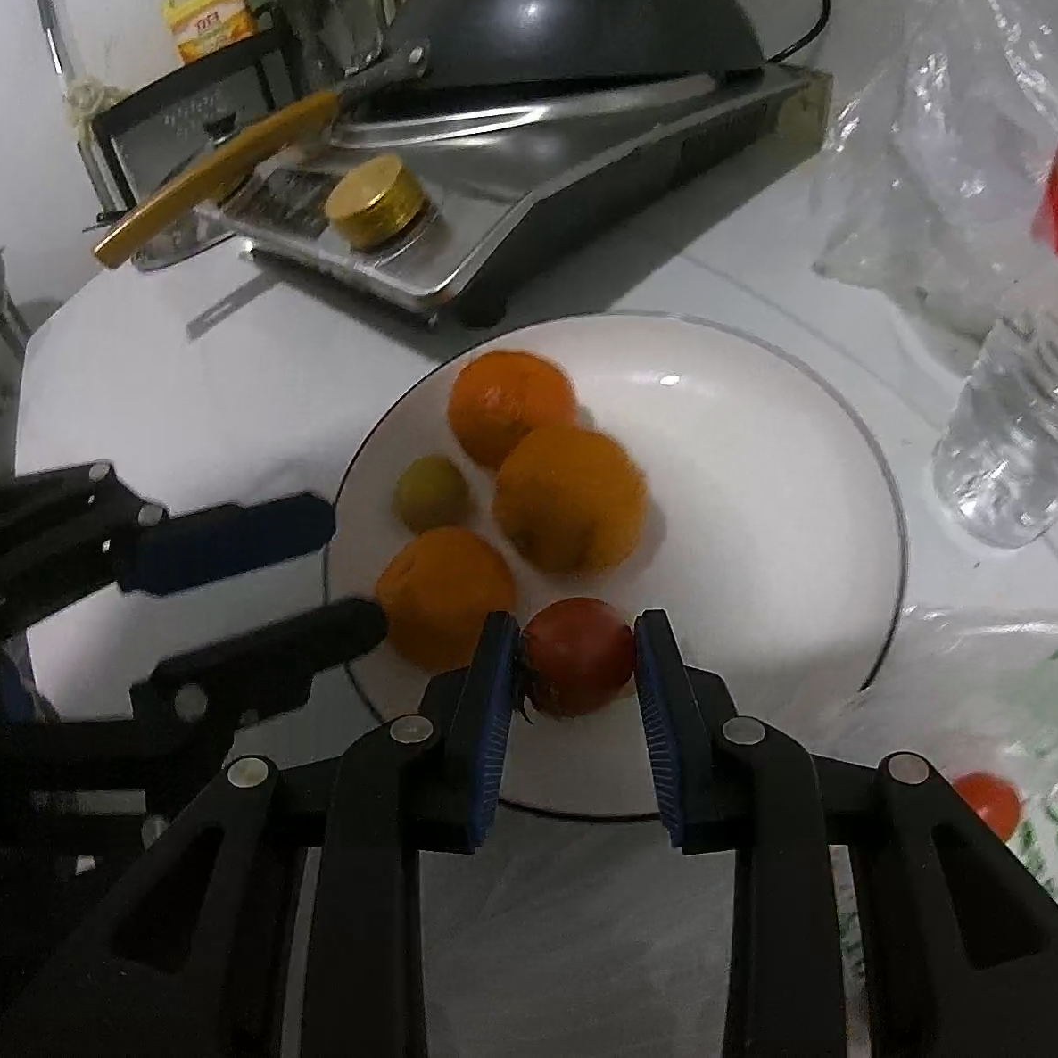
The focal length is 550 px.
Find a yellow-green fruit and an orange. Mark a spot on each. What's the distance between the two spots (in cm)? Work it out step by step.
Yellow-green fruit: pixel (430, 496), depth ≈ 17.1 cm
Orange: pixel (504, 395), depth ≈ 16.9 cm
Gap in the image plane ≈ 4.0 cm
Depth gap = 17.1 − 16.9 = 0.2 cm
Distance = √(gap in the image plane² + depth gap²) = √(4.0² + 0.2²) = 4.0 cm
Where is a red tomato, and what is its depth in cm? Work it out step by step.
Position in the image: (579, 645)
Edges: (575, 598), (584, 714)
Apparent size = √((584 − 575)² + (714 − 598)²) = 116 px
Physical size ≈ 2.5 cm
Distance = focal length × physical size ÷ apparent size = 550 × 2.5 ÷ 116 = 11.9 cm
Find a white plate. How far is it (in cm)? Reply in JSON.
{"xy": [772, 552], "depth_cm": 16.8}
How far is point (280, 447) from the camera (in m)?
0.232
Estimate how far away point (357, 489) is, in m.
0.172
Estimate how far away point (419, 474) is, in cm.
17.4
